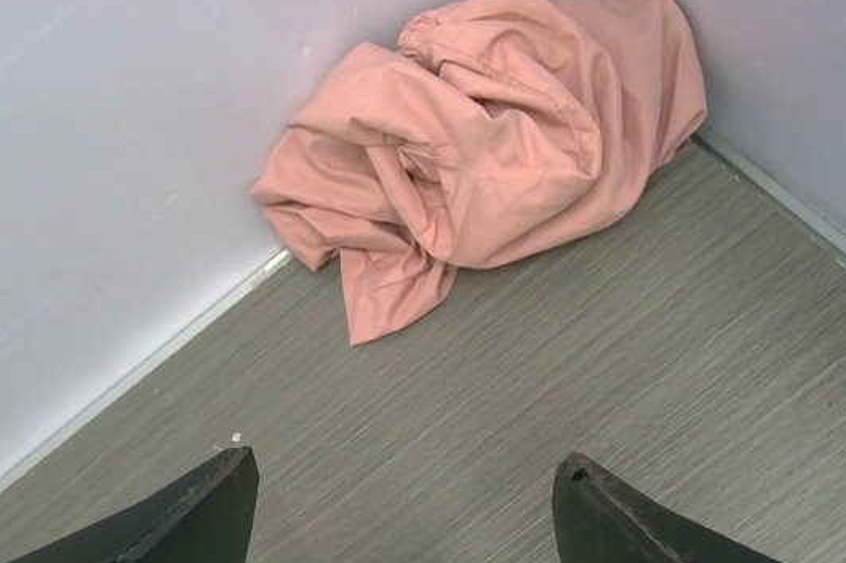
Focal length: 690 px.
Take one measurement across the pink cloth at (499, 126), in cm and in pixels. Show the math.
Real span ~ 32.1 cm
Endpoints: (279, 237), (689, 32)
Apparent span = sqrt((689 - 279)**2 + (237 - 32)**2) = 458 px
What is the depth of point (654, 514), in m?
0.105
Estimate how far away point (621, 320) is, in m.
0.454
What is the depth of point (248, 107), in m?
0.485
